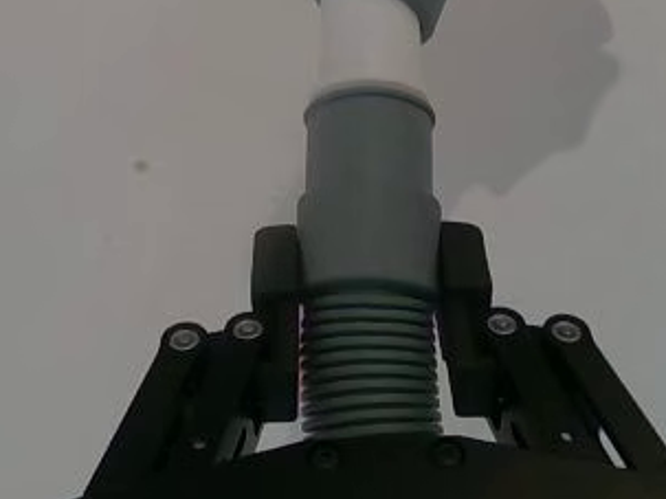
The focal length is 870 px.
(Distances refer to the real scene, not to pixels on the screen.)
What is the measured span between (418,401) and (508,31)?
19.7cm

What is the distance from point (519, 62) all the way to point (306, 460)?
0.224 meters

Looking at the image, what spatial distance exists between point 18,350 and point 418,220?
23.5cm

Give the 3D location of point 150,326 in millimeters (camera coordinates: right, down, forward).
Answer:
(-68, 28, 326)

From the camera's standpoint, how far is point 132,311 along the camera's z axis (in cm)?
33.1

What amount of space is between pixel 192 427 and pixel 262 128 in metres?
0.217

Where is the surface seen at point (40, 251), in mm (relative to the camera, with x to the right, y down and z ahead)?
(-119, 1, 356)

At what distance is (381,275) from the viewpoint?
0.504 ft

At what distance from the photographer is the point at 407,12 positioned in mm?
171

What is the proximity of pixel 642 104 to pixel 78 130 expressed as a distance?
0.755 feet

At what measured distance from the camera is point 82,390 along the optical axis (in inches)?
12.93

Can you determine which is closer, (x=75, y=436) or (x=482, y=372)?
(x=482, y=372)

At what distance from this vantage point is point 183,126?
13.87 inches

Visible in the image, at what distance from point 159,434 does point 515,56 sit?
220 mm

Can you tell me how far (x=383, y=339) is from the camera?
15.1 cm

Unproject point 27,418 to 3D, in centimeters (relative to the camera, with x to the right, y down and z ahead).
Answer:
(-11.5, 6.3, 33.3)

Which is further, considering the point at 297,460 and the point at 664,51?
the point at 664,51

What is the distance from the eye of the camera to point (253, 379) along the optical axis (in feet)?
0.477

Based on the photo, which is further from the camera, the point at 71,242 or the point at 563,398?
the point at 71,242

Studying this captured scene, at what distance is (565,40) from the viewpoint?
0.985 ft

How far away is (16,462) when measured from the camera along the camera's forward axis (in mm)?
329
